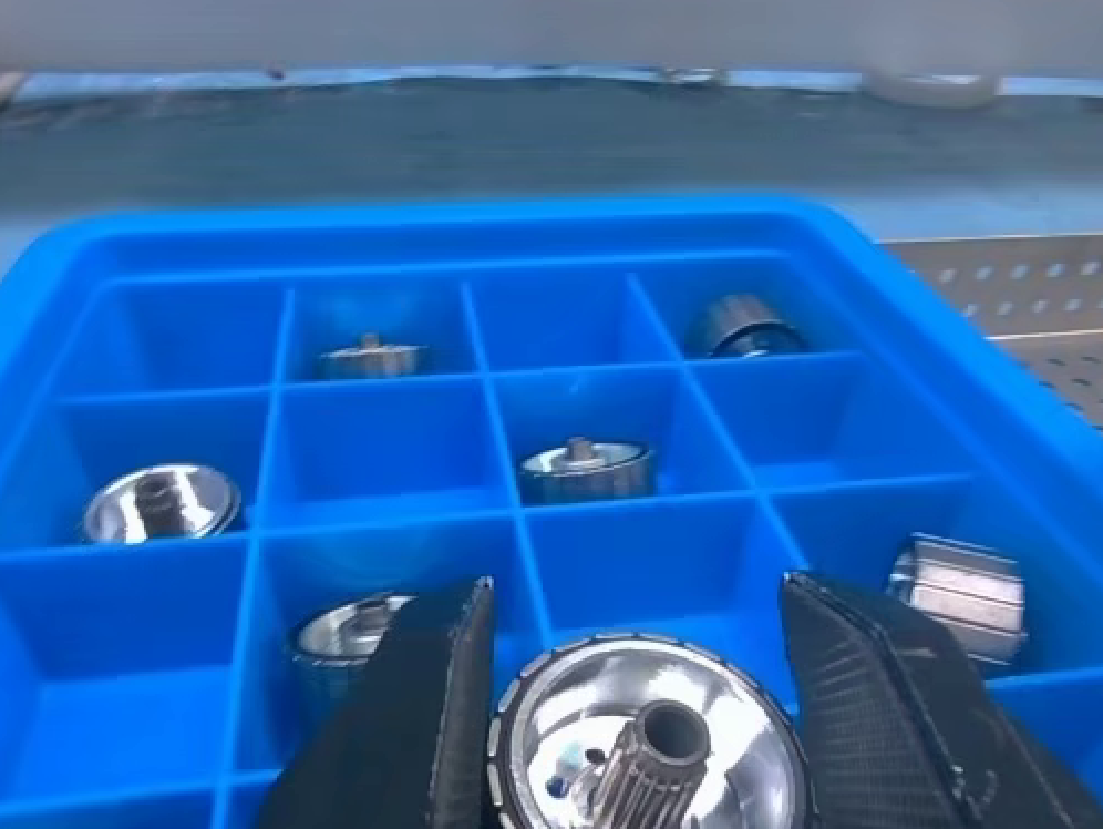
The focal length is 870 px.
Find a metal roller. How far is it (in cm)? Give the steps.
Location: (647, 774)
Edges: (494, 819), (815, 825)
Apparent size = sqrt((815 - 494)^2 + (825 - 819)^2) = 321 px
Real size: about 3.6 cm
Distance from the camera = focal length * real size / apparent size = 870 * 3.6 / 321 = 9.8 cm
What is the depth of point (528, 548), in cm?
17.5
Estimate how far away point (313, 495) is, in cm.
22.2
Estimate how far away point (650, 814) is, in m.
0.095
